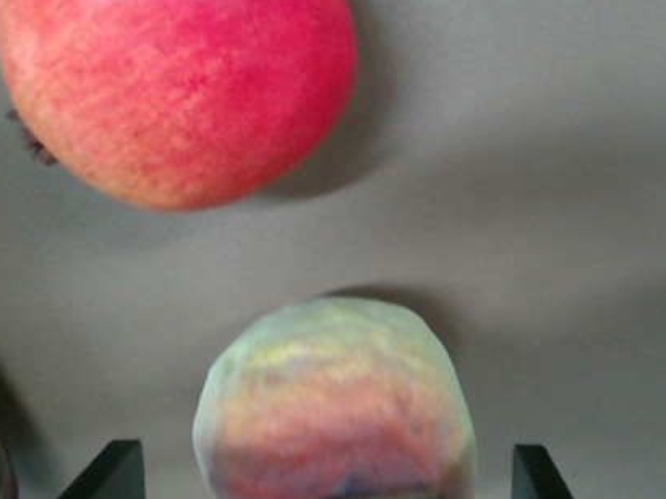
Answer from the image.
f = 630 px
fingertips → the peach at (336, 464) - 3 centimetres.
